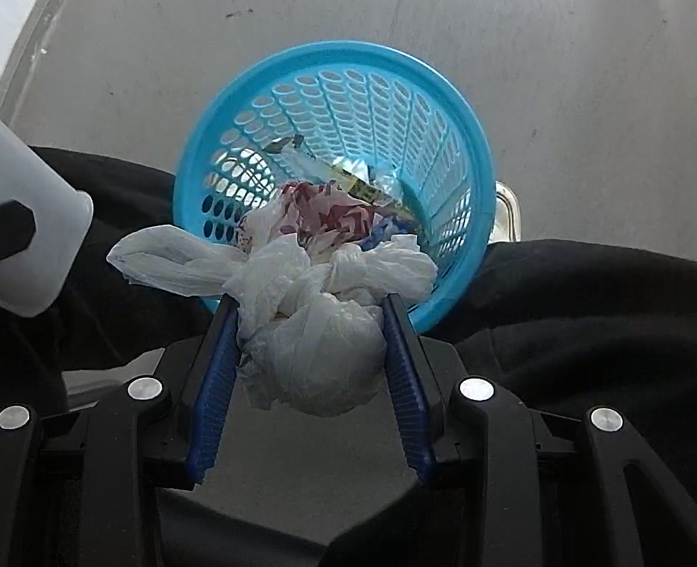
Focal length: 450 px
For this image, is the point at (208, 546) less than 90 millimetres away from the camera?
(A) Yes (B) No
(B) No
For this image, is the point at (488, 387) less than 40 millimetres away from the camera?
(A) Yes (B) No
(B) No
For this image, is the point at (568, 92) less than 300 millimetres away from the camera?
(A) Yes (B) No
(B) No
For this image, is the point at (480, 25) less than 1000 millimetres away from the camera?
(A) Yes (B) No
(A) Yes
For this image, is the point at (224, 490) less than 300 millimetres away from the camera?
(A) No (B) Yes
(A) No
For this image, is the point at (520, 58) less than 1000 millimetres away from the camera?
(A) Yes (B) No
(A) Yes
